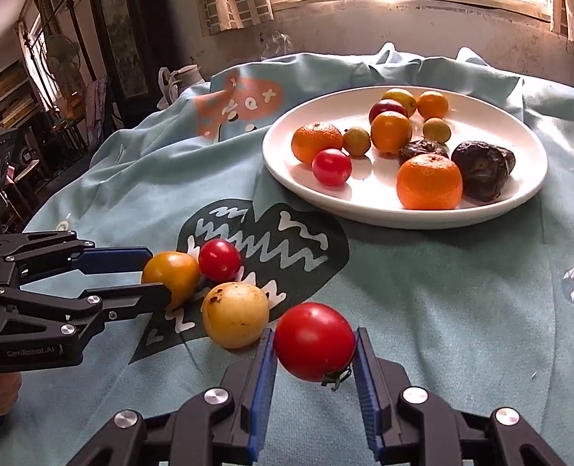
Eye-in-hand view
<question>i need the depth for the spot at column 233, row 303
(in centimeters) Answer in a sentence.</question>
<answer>The spot at column 233, row 303 appears at a camera distance of 15.1 cm.</answer>
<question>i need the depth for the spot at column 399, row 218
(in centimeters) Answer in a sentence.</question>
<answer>The spot at column 399, row 218 appears at a camera distance of 16.6 cm.</answer>
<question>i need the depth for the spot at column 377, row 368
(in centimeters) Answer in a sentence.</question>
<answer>The spot at column 377, row 368 appears at a camera distance of 8.7 cm.</answer>
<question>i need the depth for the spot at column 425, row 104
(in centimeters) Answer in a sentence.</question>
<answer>The spot at column 425, row 104 appears at a camera distance of 29.5 cm.</answer>
